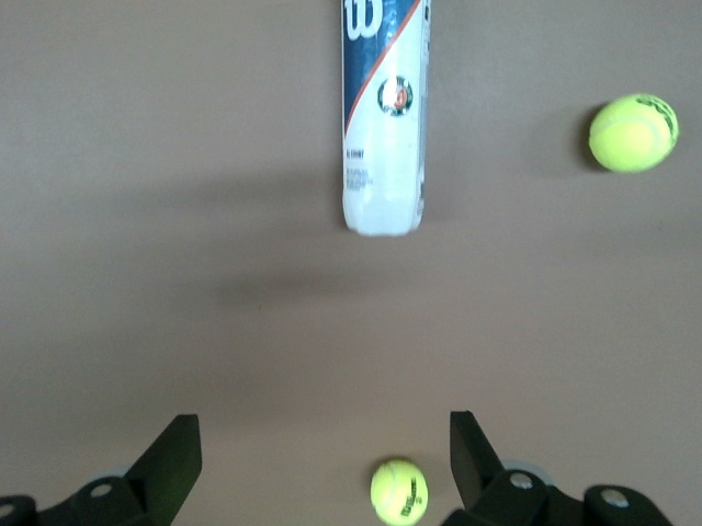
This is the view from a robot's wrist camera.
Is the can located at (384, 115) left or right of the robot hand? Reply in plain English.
To line up with the can located at (384, 115), the gripper must shift right.
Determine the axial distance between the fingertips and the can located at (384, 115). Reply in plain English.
The approach depth from the fingertips to the can located at (384, 115) is about 19.6cm.
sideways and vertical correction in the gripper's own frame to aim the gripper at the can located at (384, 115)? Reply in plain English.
The in-plane displacement from the gripper axis to the can located at (384, 115) amounts to 3.8cm to the right and 15.8cm up.
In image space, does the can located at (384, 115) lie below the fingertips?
No.
